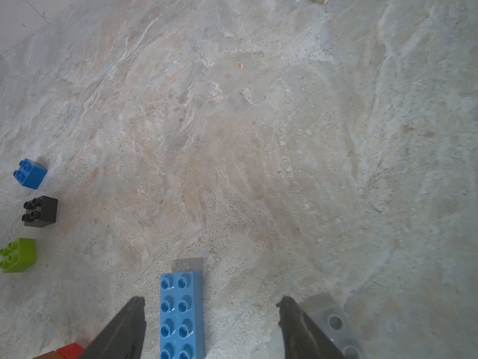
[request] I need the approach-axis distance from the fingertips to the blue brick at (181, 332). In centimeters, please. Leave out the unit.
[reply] 3.3
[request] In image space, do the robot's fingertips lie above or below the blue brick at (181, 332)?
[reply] above
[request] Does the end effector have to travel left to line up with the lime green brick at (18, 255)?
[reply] yes
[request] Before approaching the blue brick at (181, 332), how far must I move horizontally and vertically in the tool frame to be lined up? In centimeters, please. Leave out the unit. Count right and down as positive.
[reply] [-2.3, 7.8]
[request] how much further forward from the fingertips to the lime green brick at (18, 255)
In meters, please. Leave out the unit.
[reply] 0.132
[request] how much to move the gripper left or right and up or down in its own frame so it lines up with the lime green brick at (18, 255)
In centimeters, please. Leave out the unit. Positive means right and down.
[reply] [-24.8, 9.8]
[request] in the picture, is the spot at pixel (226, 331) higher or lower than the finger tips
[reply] lower
